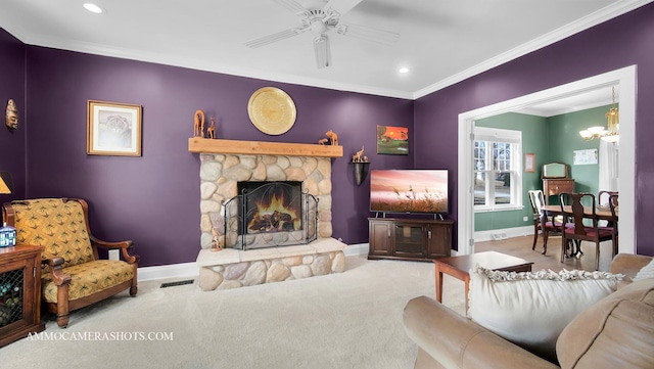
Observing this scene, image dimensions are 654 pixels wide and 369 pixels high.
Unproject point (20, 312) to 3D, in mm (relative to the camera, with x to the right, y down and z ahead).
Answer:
(-2327, 971, 2164)

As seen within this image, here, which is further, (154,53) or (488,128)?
(488,128)

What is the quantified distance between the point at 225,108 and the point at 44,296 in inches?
102

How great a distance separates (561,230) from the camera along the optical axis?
4332mm

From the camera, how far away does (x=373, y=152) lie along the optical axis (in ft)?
15.4

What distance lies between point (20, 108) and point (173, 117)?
138 cm

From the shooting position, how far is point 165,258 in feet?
11.4

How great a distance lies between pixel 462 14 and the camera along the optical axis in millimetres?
2555

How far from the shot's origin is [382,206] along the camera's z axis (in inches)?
171

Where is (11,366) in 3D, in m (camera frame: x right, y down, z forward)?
(-2.01, 1.16, 1.82)

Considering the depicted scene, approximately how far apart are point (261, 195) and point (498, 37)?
10.8 feet

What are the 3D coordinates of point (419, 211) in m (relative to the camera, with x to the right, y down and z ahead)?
(1.38, 0.40, 4.23)

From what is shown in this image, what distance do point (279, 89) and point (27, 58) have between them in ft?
8.82

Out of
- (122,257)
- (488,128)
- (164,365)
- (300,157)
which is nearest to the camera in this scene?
(164,365)

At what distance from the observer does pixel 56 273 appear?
2.27 m

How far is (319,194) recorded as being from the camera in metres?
4.23

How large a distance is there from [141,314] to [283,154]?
2.30 meters

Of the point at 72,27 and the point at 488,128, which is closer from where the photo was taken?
the point at 72,27

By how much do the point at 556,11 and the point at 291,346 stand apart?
3.56 meters

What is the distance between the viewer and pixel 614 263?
6.91 feet

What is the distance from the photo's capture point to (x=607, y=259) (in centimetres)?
422

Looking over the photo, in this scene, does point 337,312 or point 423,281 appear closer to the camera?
point 337,312

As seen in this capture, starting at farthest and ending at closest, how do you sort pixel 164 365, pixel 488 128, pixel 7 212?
pixel 488 128 → pixel 7 212 → pixel 164 365
